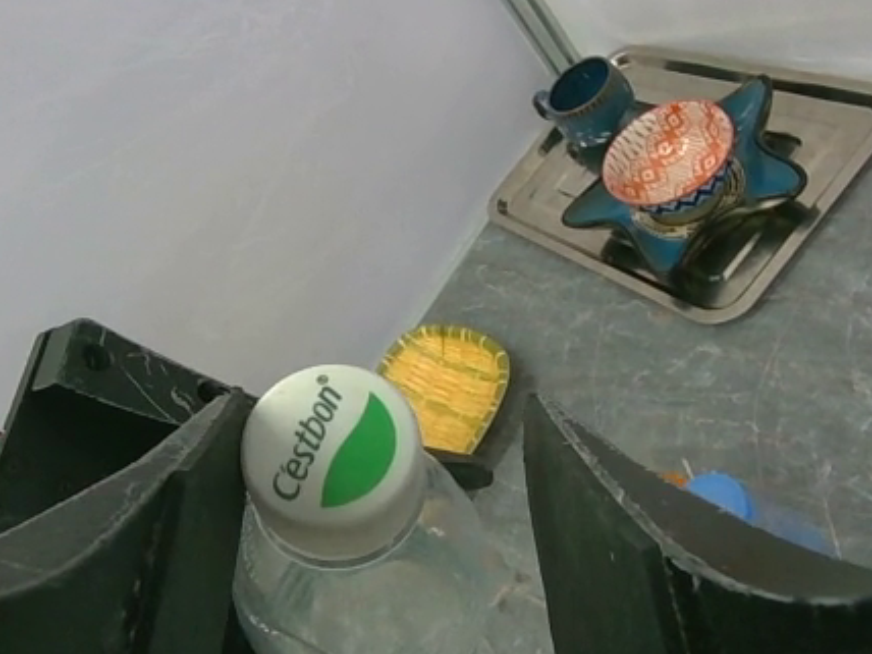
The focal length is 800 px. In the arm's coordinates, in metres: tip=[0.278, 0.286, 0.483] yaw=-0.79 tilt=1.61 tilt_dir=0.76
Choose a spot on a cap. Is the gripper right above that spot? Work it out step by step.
Cap: pixel (335, 461)
Going straight down, the gripper lands at: (387, 412)
Gap right in the picture ≈ -0.004 m
Gap up in the picture ≈ -0.014 m
Picture right, in the arm's axes = (cos(yaw), sin(yaw)) = (cos(-0.79), sin(-0.79)) = (0.704, -0.710)
Picture up, in the arm's axes = (-sin(yaw), cos(yaw)) = (0.710, 0.704)
Move = gap right * picture right + gap up * picture up = -0.004 * (0.704, -0.710) + (-0.014) * (0.710, 0.704) = (-0.013, -0.007) m
New position = tip + move = (0.278, 0.286) + (-0.013, -0.007) = (0.265, 0.279) m
Distance to move = sqrt((-0.013)^2 + (-0.007)^2) = 0.015 m
Lined up (within 0.02 m)? 0.015 < 0.02, so yes
